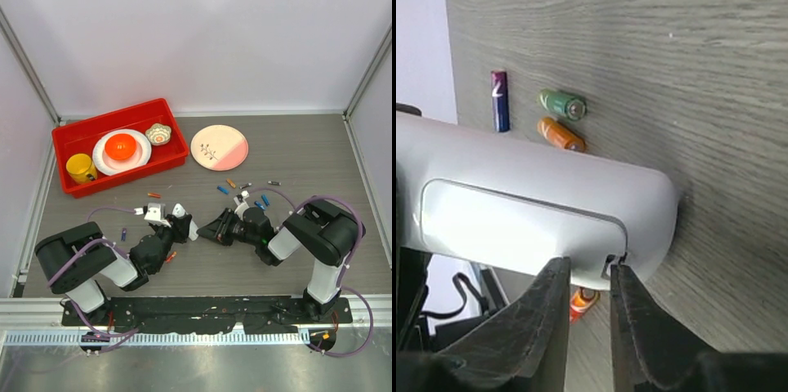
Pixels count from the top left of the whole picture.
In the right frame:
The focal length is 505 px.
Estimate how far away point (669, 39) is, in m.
0.149
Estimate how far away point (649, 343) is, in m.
0.085
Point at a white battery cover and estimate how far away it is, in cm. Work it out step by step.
Pixel: (513, 224)
Edges: (423, 213), (618, 256)
Apparent span = √((618 - 423)² + (256 - 213)²) = 200 px
True span ≈ 5.7 cm
Distance = focal length · true span / apparent span = 505 · 5.7 / 200 = 14.4 cm
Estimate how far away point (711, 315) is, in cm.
15.0
